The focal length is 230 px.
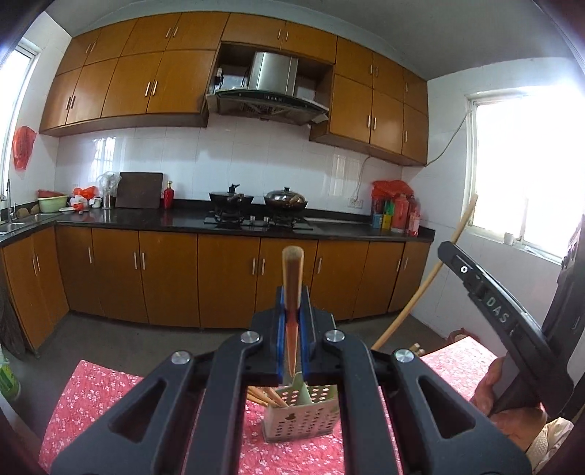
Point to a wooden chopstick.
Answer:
[293,277]

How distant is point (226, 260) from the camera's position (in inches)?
52.41

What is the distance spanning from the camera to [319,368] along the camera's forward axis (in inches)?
2.71

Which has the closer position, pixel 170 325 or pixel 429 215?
pixel 170 325

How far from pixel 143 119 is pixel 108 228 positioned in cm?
83.5

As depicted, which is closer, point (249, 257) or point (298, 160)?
point (249, 257)

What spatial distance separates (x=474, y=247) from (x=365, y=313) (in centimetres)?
110.3

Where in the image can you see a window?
(526, 164)

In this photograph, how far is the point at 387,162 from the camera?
2.152 m

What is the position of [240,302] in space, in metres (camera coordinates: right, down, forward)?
(-0.344, 0.427, 1.432)

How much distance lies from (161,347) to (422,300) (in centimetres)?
223.4

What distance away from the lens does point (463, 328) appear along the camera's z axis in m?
1.275

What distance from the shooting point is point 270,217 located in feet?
5.266

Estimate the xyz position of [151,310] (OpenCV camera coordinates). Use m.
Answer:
(-0.950, 0.484, 1.256)

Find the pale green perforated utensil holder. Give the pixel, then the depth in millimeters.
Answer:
(304,420), 264 millimeters

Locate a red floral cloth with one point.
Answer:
(91, 395)

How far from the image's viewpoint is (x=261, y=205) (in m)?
1.811

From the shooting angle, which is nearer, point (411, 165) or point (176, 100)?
point (176, 100)

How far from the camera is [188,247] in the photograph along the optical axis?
48.85 inches

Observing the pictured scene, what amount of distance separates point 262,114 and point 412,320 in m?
2.279

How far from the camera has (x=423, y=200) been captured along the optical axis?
76.37 inches
